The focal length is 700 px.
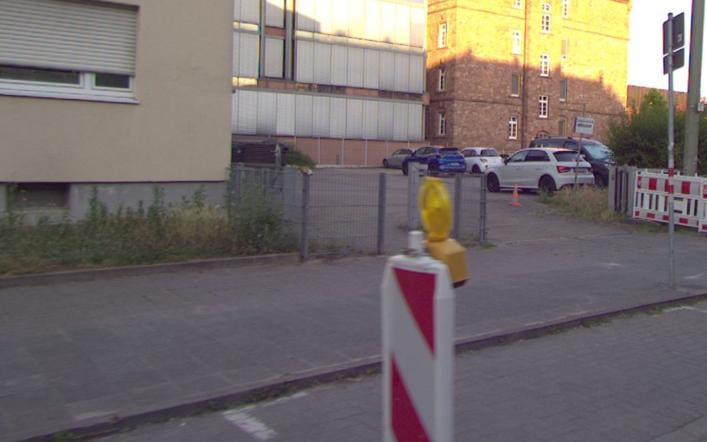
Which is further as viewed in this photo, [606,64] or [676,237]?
[606,64]

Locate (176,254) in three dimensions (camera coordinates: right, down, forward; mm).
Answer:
(-1975, 344, 8300)

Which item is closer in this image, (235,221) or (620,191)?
(235,221)

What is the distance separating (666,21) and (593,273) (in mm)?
3130

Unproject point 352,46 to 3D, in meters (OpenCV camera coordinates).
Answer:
(-0.02, -12.82, 52.68)

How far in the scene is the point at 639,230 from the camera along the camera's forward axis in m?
13.0

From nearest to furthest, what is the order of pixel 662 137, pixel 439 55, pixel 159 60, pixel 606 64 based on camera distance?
1. pixel 159 60
2. pixel 662 137
3. pixel 439 55
4. pixel 606 64

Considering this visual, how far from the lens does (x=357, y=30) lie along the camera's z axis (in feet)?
173

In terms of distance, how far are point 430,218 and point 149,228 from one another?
20.0 feet

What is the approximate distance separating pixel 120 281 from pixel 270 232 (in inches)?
83.4

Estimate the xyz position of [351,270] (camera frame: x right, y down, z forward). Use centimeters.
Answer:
(0, 56, 832)

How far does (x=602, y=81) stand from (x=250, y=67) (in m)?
36.3

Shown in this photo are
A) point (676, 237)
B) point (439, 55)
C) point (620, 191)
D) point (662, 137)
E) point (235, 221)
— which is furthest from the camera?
point (439, 55)

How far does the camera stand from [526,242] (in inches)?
430

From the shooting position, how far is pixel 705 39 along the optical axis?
13461 mm

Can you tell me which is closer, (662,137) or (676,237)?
(676,237)

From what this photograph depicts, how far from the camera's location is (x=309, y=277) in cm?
790

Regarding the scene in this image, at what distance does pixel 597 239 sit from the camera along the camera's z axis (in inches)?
453

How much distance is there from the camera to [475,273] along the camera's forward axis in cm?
823

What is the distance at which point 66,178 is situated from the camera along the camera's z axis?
10335mm

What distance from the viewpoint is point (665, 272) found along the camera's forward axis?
8525 mm

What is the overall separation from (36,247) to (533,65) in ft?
191

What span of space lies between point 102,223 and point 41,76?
2.35 meters
